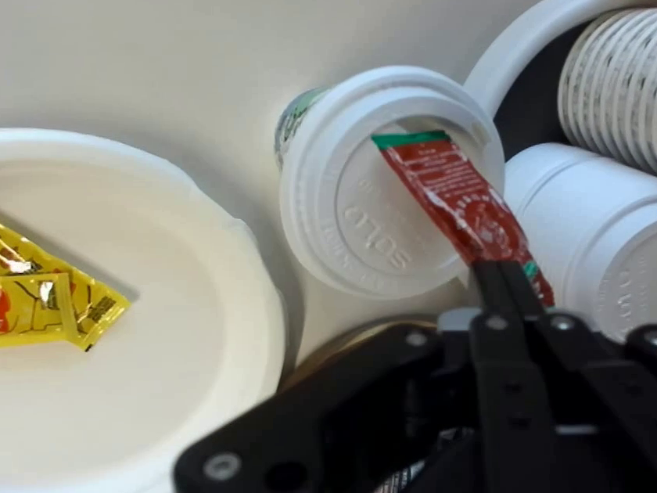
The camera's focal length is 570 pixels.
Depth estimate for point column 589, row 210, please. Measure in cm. approximately 26.0 cm
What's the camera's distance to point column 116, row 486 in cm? approximately 34.7 cm
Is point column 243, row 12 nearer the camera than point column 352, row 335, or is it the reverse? point column 243, row 12
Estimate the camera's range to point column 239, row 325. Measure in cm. approximately 33.4 cm
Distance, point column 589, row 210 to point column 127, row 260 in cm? approximately 23.3 cm
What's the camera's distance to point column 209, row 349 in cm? approximately 34.0 cm
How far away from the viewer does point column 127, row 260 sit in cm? approximately 31.1 cm
